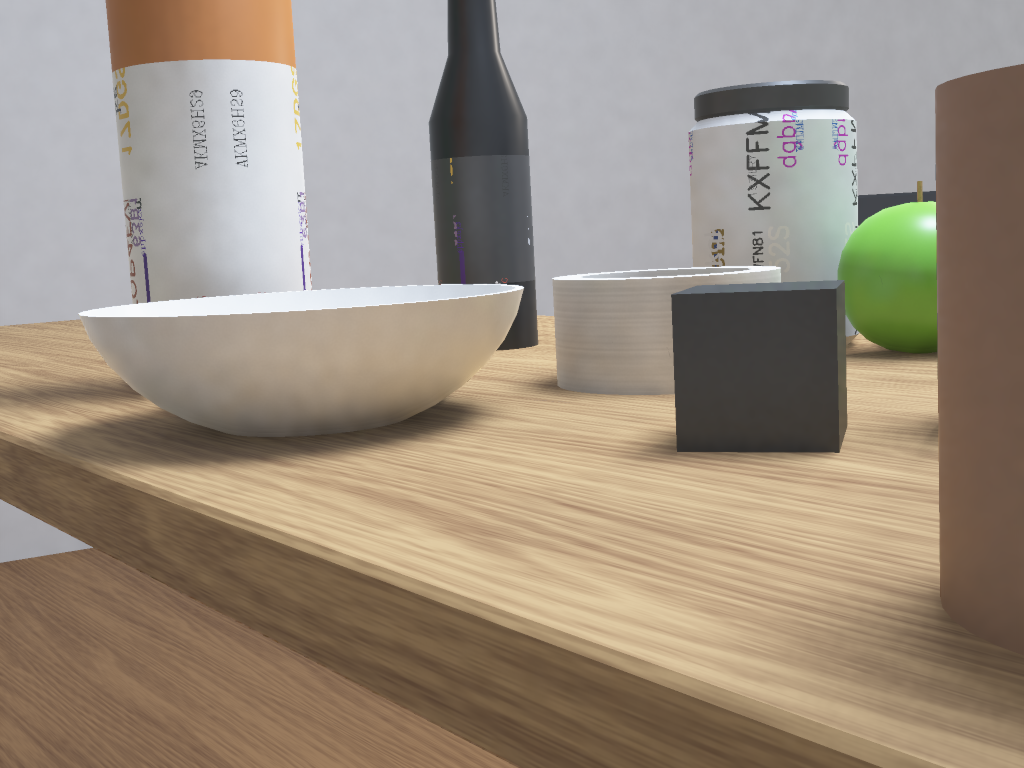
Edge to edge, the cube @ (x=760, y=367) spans 5.0 cm.
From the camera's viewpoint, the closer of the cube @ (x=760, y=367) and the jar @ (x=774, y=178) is the cube.
